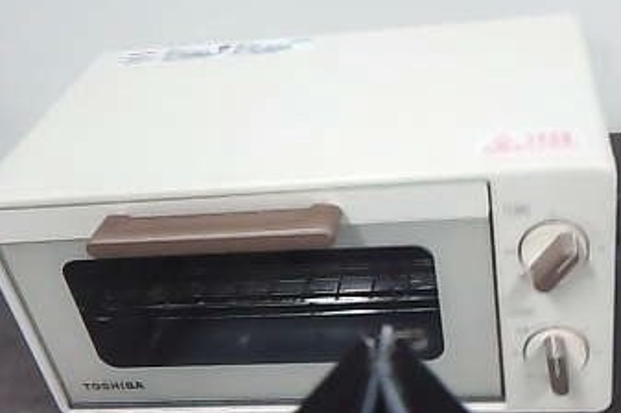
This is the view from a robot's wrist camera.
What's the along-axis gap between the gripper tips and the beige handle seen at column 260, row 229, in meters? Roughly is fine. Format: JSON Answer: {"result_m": 0.28}
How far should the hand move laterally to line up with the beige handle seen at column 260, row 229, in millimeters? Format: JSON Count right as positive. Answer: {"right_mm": -62}
